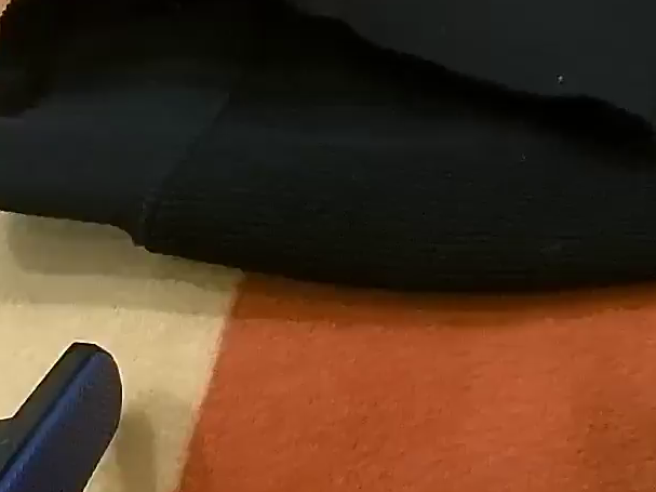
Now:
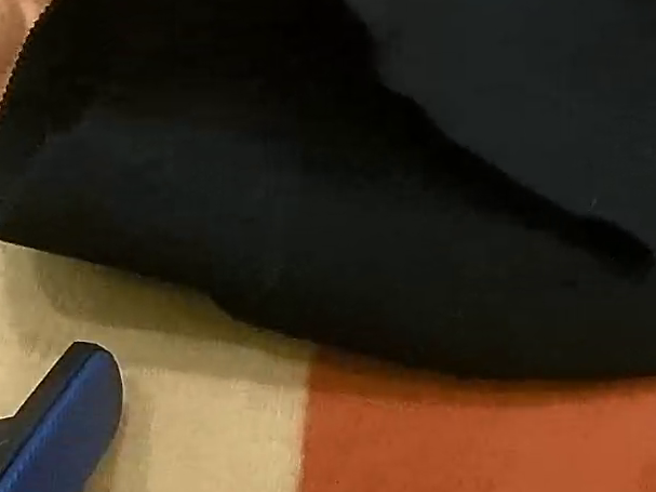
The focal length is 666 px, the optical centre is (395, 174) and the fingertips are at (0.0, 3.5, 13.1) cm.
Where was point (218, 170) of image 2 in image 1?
[134, 120]
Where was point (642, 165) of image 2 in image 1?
[642, 31]
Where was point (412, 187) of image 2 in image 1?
[367, 106]
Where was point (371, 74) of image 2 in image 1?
[285, 3]
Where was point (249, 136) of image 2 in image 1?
[180, 90]
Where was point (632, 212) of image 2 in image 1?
[620, 84]
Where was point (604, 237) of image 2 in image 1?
[588, 119]
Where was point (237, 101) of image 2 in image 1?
[173, 62]
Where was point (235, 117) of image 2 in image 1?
[170, 76]
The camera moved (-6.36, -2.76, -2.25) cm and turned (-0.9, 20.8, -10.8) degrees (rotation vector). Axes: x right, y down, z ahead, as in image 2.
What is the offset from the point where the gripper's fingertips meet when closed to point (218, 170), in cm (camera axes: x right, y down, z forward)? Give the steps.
In image 1: (134, 120)
Lens distortion: noticeable, but triangulation still works here
With the camera's turn undone = (134, 120) rotated by (0.9, -20.8, 10.8) degrees = (-186, 7)
Shift in x = -186 - 218 = -404 px
Pixels from centre = -186 - 395 = -581 px
Depth = (focal length * move right - pixels from centre * move ahead) / shift = (666 * (-6.36) - (-581) * (-2.25)) / (-404) = (-4235.76 - 1307.25) / (-404) = -5543.01 / (-404) = 13.7 cm
Right of the camera = (x - centre x) * depth / focal length = (218 - 395) * 13.7 / 666 = -3.6 cm
Down from the camera = (y - centre y) * depth / focal length = (170 - 174) * 13.7 / 666 = -0.1 cm
From the fingertips = (right, down, depth) - fingertips = (-3.6, -0.1, 13.7) - (0.0, 3.5, 13.1) = (-3.6, -3.6, 0.6) cm
Is that point where the fingertips would close? no
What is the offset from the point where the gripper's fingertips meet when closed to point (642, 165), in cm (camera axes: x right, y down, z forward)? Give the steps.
In image 1: (642, 31)
Lens distortion: noticeable, but triangulation still works here
With the camera's turn undone = (642, 31) rotated by (0.9, -20.8, 10.8) degrees = (413, 54)
Shift in x = 413 - 642 = -229 px
Pixels from centre = 413 - 395 = 18 px
Depth = (focal length * move right - pixels from centre * move ahead) / shift = (666 * (-6.36) - 18 * (-2.25)) / (-229) = (-4235.76 - (-40.5)) / (-229) = -4195.26 / (-229) = 18.3 cm
Right of the camera ≈ 7.1 cm
Down from the camera ≈ -0.2 cm
From the fingertips = (right, down, depth) - fingertips = (7.1, -0.2, 18.3) - (0.0, 3.5, 13.1) = (7.1, -3.7, 5.2) cm
Is that point where the fingertips would close? no
